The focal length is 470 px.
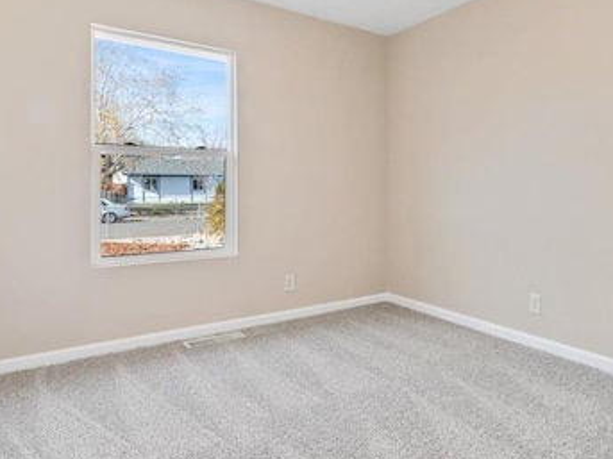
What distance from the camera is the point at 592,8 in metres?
2.48

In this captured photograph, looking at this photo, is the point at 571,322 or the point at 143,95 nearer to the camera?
the point at 571,322

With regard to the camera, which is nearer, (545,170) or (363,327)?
(545,170)

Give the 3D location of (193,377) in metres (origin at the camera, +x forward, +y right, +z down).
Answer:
(2.88, -0.61, 0.84)

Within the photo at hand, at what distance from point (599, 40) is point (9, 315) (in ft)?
12.5

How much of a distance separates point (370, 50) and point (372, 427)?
3286mm

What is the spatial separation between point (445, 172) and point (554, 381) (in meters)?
1.81

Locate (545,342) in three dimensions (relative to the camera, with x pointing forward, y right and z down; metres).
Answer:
(2.90, 1.59, 0.74)

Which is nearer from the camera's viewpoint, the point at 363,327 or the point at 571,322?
the point at 571,322

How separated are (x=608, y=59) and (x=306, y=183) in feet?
7.86

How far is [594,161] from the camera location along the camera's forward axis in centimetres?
254

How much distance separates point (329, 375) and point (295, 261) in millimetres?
1349

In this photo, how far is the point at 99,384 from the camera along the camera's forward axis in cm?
285

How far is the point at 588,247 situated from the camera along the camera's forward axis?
8.57 ft

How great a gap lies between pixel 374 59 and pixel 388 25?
335 mm

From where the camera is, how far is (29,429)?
7.83 feet

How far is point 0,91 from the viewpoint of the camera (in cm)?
296

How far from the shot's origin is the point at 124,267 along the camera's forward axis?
3.36m

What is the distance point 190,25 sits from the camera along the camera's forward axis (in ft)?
11.3

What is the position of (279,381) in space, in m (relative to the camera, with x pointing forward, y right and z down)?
(2.75, -0.12, 0.85)

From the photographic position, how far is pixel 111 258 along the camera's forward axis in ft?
10.9
